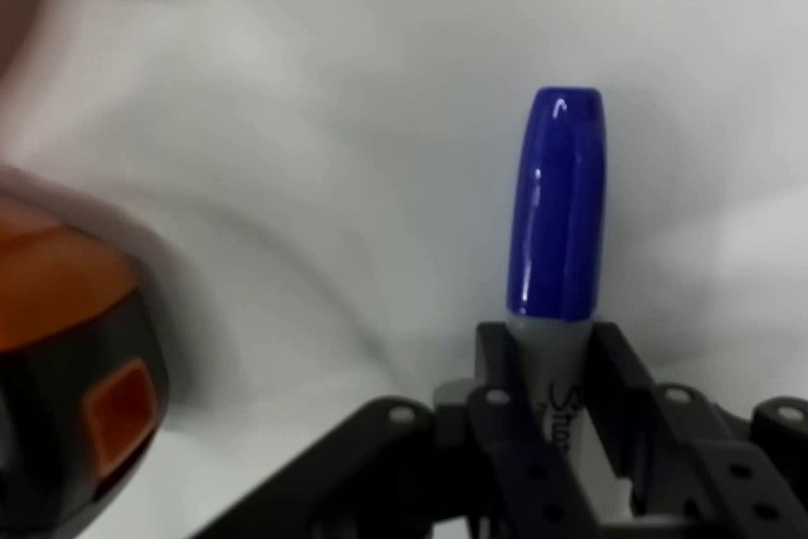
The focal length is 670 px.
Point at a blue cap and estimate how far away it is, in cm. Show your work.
Pixel: (554, 261)
Edge pixels: (550, 317), (570, 88)
Size in the image = √((570 - 550)² + (317 - 88)²) = 230 px
Real size ≈ 4.9 cm
Distance from the camera = focal length × real size / size in the image = 670 × 4.9 / 230 = 14.3 cm
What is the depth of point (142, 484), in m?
0.19
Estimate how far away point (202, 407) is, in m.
0.18
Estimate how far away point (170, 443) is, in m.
0.19
